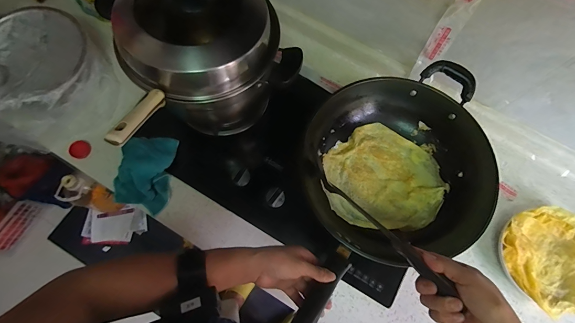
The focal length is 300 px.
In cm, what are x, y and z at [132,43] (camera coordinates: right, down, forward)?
(-26.2, -19.9, 50.5)

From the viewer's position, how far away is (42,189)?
3.983 feet

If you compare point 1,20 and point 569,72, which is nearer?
point 569,72

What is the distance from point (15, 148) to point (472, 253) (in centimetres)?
156.1

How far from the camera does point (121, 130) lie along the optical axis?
0.396 m

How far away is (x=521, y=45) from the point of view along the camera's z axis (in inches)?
21.10

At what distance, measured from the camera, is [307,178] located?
0.568 m

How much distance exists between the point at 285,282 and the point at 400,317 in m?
0.296

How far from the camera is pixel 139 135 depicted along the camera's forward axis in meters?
0.671

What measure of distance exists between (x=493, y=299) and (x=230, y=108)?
47.1 cm

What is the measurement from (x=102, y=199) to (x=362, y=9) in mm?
1358

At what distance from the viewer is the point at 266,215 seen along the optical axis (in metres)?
0.839

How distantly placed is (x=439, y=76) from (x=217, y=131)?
1.724ft

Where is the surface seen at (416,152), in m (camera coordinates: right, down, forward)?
(0.277, -0.020, 0.641)

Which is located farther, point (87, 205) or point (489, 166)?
point (87, 205)

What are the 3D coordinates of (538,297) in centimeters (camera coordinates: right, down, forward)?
(48.8, 26.5, 58.2)

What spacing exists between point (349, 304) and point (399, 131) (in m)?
0.377

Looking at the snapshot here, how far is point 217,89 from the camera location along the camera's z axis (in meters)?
0.499

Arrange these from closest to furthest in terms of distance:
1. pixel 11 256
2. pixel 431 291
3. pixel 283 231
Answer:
pixel 431 291
pixel 283 231
pixel 11 256

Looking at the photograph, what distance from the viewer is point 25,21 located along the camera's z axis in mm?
679

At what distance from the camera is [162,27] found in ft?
1.587

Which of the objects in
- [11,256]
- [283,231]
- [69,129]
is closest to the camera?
[69,129]

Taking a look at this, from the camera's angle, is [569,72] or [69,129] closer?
[569,72]
